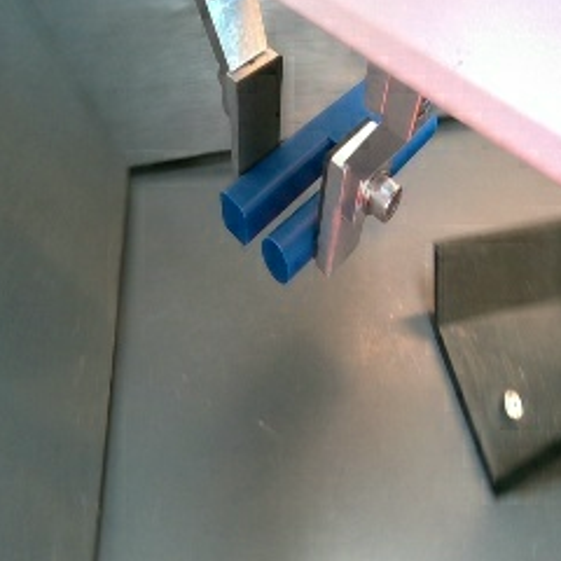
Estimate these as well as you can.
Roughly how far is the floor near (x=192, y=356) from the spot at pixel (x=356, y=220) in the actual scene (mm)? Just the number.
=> 140
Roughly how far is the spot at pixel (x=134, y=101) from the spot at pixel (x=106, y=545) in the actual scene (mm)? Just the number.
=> 237
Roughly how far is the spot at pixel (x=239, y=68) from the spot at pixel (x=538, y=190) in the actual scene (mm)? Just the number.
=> 273
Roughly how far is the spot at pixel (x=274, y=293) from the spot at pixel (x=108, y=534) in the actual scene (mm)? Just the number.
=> 143
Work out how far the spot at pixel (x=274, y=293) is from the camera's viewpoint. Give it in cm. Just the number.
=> 25.2
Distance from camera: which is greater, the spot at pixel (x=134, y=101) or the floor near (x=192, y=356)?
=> spot at pixel (x=134, y=101)
